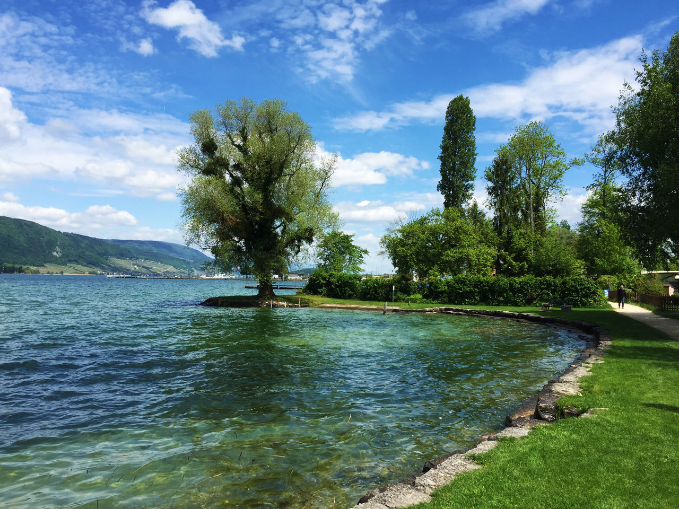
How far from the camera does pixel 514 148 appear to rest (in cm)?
5106

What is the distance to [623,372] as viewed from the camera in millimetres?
10758

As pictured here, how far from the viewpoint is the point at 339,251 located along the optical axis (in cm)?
6344

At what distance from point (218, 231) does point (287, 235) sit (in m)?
6.98

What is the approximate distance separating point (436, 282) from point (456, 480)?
35.8 metres

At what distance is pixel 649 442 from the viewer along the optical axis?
6.19 meters

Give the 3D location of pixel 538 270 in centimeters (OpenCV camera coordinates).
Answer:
(2133, 174, 4250)

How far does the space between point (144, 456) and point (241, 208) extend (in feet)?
109

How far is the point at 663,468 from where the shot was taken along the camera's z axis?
17.5 ft

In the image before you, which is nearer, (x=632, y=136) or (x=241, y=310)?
(x=632, y=136)

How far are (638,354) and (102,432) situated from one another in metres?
16.0

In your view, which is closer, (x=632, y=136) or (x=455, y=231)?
(x=632, y=136)

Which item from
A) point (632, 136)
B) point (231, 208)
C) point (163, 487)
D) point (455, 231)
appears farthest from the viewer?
point (455, 231)

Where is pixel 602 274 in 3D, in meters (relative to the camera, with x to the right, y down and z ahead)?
(29.90, 2.26, 44.94)

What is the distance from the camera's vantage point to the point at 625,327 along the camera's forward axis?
2014cm

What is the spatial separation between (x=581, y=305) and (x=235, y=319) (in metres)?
29.7

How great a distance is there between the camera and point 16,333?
22734 millimetres

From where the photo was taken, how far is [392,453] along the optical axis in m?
7.48

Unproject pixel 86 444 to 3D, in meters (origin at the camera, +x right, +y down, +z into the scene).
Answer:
(-5.15, 3.87, 8.05)

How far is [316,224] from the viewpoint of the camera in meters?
40.8

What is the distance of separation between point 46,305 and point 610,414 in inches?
2037

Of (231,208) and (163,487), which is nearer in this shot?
(163,487)

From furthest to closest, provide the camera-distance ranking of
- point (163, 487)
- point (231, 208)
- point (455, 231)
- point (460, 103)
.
1. point (460, 103)
2. point (455, 231)
3. point (231, 208)
4. point (163, 487)
